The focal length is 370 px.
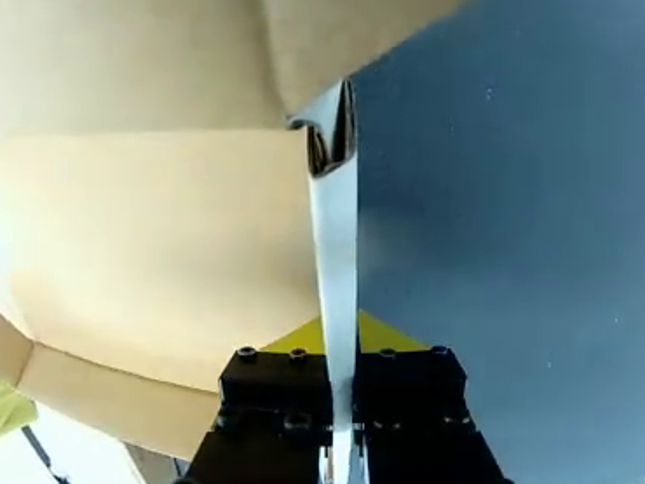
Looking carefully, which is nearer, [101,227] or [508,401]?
[101,227]

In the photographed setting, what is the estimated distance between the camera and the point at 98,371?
0.15 meters

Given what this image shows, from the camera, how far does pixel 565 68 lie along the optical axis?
11.9 centimetres

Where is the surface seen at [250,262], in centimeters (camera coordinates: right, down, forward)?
(-2.1, 0.6, 10.8)

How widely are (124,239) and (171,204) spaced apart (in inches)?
1.04

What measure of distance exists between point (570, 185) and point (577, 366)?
104 mm

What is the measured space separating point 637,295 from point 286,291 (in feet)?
0.58

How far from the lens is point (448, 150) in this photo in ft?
0.48

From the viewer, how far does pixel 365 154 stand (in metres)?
0.15

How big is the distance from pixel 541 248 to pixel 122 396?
205 millimetres

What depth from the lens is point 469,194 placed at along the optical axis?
0.15 meters

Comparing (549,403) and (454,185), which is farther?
(549,403)

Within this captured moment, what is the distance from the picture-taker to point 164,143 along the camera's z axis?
9.0 centimetres

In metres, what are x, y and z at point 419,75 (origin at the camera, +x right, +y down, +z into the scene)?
(0.040, -0.069, 0.138)

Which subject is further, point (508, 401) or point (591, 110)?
point (508, 401)

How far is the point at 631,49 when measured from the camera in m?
0.10

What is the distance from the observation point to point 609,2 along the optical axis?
10.1cm

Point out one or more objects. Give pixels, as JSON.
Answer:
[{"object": "side wall", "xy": [335, 225]}]
